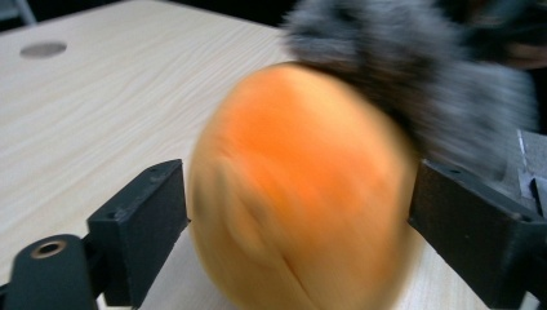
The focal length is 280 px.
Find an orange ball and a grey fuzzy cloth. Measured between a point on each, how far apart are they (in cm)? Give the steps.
Orange ball: pixel (305, 158), depth ≈ 9.8 cm
Grey fuzzy cloth: pixel (382, 41), depth ≈ 10.7 cm
Difference in the image plane ≈ 5.4 cm
Depth difference = 10.7 - 9.8 = 0.9 cm
Distance = √(difference in the image plane² + depth difference²) = √(5.4² + 0.9²) = 5.5 cm
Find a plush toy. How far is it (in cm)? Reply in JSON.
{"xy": [321, 131], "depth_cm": 10.3}
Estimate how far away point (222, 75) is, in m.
0.335
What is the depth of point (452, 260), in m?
0.082
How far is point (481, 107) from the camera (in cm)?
11.6
